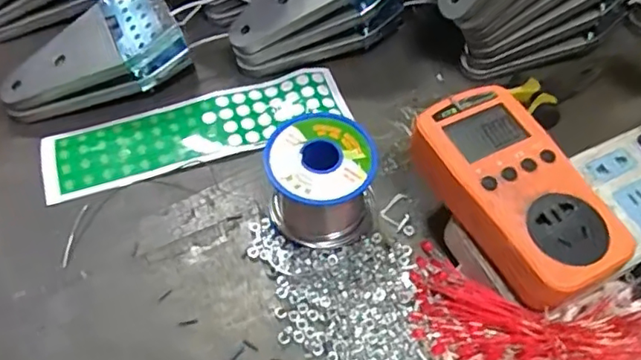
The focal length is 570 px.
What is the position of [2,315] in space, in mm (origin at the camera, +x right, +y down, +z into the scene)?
(-191, 81, 341)

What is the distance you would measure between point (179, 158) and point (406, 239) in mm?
171

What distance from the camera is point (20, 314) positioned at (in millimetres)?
342

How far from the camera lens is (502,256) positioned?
30.3 centimetres

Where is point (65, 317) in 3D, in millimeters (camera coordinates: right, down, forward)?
(-154, 83, 342)

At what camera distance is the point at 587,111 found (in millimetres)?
445

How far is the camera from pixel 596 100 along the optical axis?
45.1cm

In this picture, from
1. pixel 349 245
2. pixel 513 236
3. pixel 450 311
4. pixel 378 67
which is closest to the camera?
pixel 513 236

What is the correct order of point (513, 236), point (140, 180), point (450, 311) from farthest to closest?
point (140, 180) → point (450, 311) → point (513, 236)

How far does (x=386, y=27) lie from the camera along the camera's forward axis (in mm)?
465

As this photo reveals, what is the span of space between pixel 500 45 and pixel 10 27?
40.1cm

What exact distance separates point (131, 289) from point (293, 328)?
0.342ft

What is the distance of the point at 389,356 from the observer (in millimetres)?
319

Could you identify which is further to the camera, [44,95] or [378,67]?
[378,67]

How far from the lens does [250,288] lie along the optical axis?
1.149 feet

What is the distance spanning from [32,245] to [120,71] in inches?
5.29

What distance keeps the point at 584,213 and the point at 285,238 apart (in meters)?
0.176

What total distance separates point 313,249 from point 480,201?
0.108 m

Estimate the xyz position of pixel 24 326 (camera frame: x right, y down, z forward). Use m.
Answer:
(-0.175, 0.087, 0.337)

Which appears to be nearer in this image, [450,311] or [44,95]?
[450,311]

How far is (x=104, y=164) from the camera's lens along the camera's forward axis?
40.4cm

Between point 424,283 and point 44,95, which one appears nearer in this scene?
point 424,283

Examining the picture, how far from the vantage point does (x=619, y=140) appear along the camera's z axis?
0.381 meters
